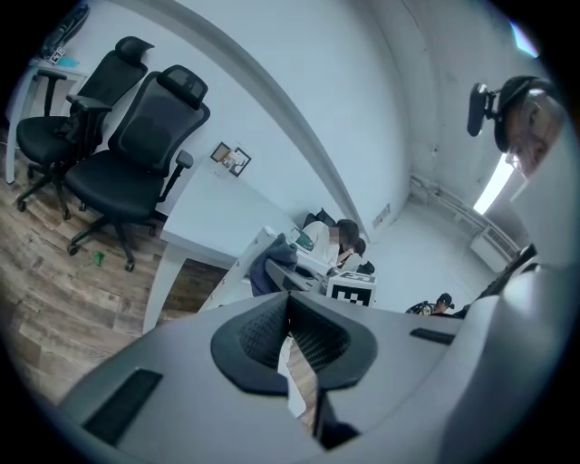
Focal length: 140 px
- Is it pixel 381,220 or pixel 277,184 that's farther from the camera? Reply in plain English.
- When pixel 381,220 and pixel 277,184 are compared by camera distance, the farther is pixel 381,220.
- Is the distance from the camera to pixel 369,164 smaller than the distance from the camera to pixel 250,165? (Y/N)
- N
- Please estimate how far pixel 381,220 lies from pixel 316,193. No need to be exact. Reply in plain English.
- The Euclidean distance from pixel 381,220 to pixel 316,193 measures 192 cm.
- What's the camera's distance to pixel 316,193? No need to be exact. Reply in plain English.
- By my estimate, pixel 316,193 is 162 cm from the camera.
